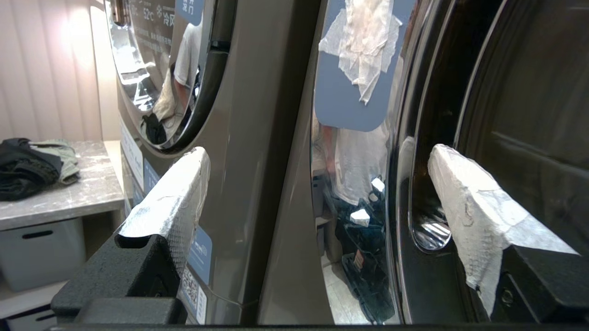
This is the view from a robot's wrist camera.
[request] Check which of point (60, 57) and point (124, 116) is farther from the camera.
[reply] Point (60, 57).
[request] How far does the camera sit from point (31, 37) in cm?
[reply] Around 115.8 cm.
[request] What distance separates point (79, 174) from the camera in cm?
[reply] Around 116.9 cm.
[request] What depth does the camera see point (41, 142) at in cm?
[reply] Around 123.6 cm.
